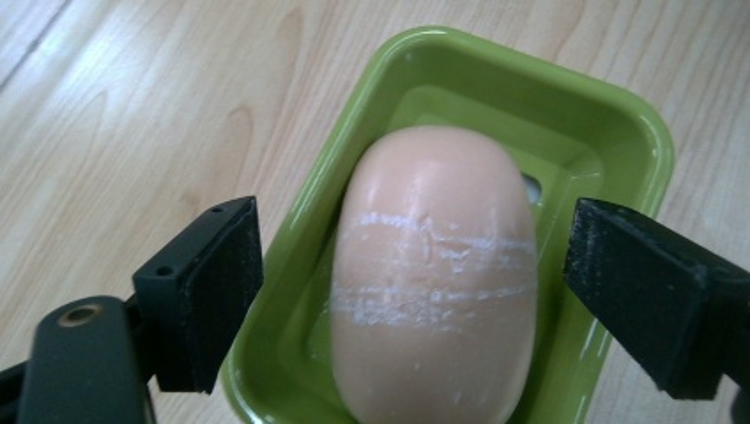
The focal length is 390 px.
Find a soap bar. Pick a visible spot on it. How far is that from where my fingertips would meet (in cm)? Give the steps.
Where the fingertips would meet: at (407, 237), depth ≈ 11.4 cm
Soap bar: at (434, 287), depth ≈ 8.7 cm
Forward = object depth - fingertip depth = 8.7 - 11.4 = -2.7 cm
Right of the fingertips ≈ 0.4 cm
Down from the fingertips ≈ 0.9 cm
Total distance = √(forward² + right² + down²) = √((-2.7)² + 0.4² + 0.9²) = 2.9 cm
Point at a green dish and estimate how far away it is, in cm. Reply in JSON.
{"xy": [582, 135], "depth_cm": 12.2}
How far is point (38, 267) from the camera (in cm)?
15.3
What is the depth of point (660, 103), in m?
0.144
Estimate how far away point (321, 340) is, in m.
0.127
